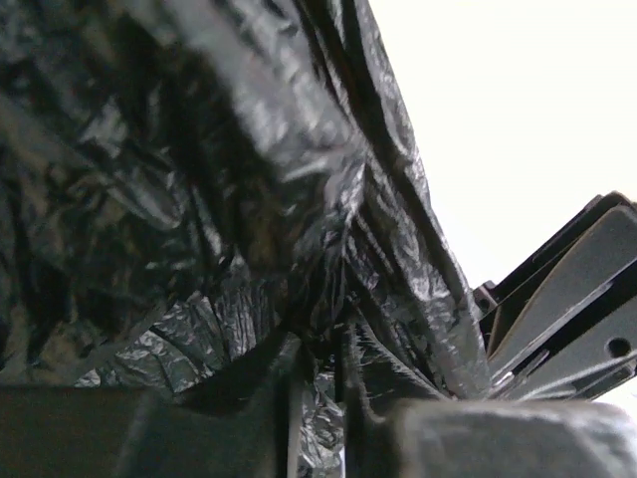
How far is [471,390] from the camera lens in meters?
0.16

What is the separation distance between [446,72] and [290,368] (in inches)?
19.08

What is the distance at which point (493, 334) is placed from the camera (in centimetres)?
18.4

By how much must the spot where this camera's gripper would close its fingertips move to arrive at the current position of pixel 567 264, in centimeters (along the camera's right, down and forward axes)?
(10.3, -1.6, 2.6)

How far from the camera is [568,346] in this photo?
0.17 m

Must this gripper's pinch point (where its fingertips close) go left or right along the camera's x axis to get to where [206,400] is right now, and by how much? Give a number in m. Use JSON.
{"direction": "left", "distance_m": 0.022}

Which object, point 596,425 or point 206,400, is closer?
point 596,425

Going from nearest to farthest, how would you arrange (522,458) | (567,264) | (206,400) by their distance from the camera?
(522,458) → (206,400) → (567,264)

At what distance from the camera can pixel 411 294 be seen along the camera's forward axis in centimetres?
13.9

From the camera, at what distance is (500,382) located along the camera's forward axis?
173 mm

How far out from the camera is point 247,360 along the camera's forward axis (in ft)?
0.32

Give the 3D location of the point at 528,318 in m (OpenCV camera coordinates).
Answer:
(0.088, 0.033, 0.173)

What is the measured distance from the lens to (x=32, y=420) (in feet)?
0.11

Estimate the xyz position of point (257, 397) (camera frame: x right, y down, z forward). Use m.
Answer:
(-0.010, 0.027, 0.074)

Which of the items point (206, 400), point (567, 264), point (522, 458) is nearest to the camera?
point (522, 458)

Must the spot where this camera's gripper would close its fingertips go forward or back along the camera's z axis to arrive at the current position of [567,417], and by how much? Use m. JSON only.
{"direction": "back", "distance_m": 0.117}

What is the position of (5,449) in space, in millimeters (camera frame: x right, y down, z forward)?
(-23, 16, 33)

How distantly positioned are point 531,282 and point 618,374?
5.8 cm

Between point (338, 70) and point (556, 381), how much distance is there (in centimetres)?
14.6

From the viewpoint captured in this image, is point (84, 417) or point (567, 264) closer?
point (84, 417)

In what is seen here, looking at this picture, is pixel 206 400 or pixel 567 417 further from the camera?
pixel 206 400

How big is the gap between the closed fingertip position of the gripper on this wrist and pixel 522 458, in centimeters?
12.0

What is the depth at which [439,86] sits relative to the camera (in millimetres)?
504

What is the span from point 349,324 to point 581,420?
103 mm

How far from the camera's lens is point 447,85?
1.656ft
